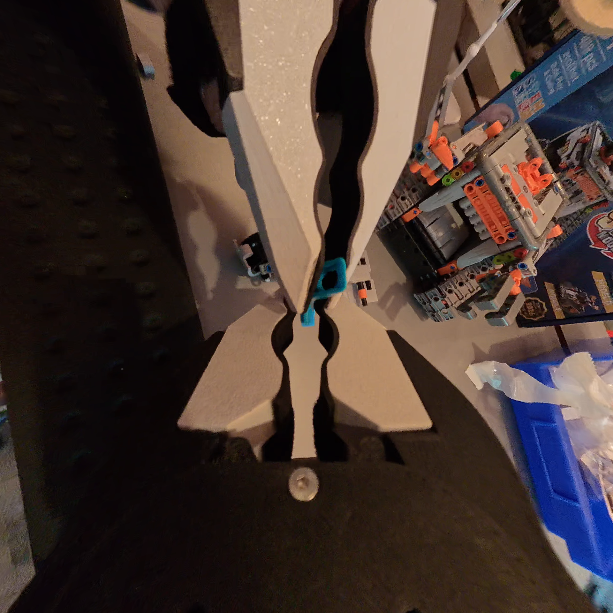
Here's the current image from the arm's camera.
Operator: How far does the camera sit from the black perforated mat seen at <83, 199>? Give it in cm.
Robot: 16
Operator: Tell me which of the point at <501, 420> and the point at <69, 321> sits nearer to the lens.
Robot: point at <69, 321>
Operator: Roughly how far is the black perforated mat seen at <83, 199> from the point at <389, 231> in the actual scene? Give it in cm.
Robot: 25
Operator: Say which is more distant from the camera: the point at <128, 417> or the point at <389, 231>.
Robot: point at <389, 231>
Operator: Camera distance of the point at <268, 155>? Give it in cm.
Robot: 7
